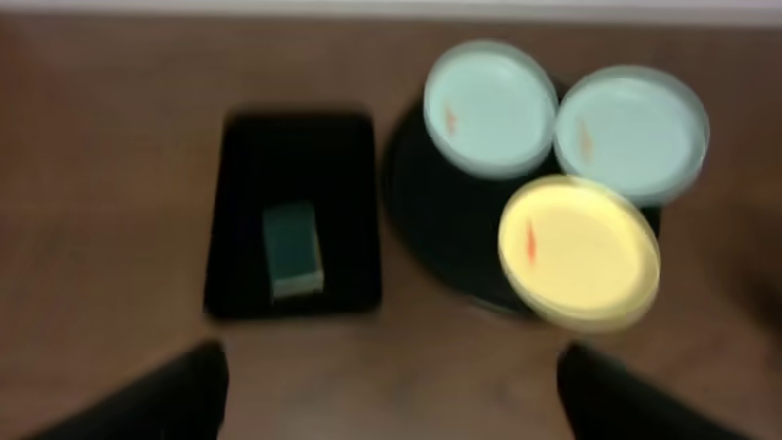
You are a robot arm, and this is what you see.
fingertip distance (the green sponge seen at (293, 249)) (inches): 15.8
